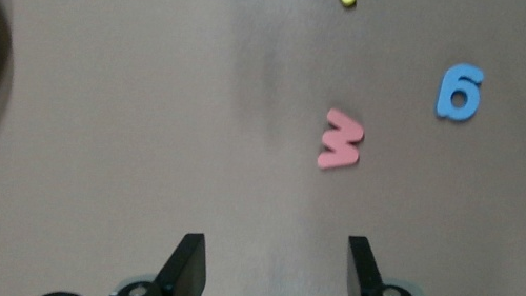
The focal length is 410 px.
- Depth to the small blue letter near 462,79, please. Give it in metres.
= 0.248
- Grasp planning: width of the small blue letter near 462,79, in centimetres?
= 2.4
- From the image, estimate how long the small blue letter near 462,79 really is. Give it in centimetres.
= 3.4
